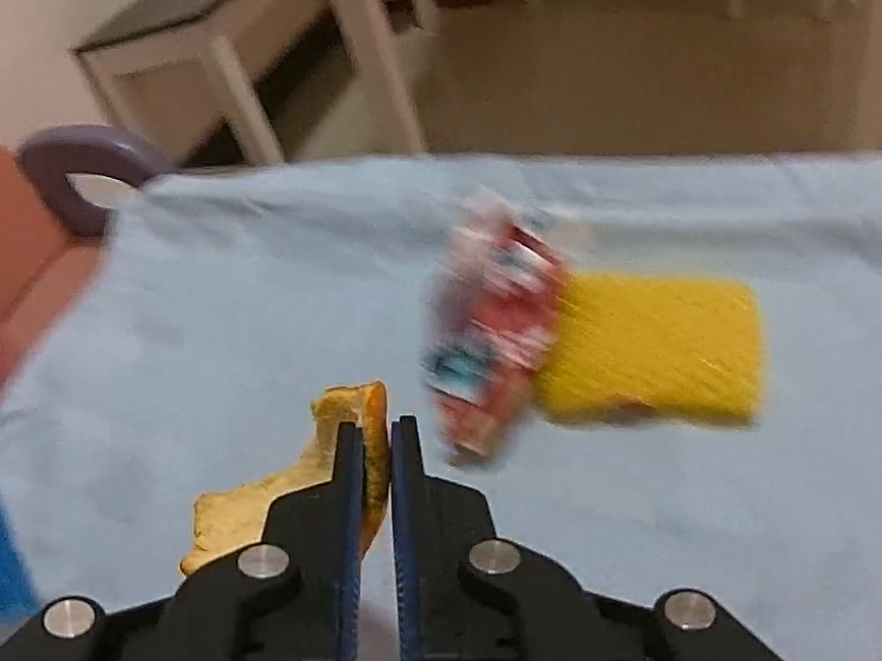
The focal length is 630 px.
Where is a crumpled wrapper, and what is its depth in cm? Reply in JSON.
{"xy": [495, 325], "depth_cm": 20.4}
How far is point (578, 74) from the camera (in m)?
1.259
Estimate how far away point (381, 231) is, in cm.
28.5
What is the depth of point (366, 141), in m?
1.293
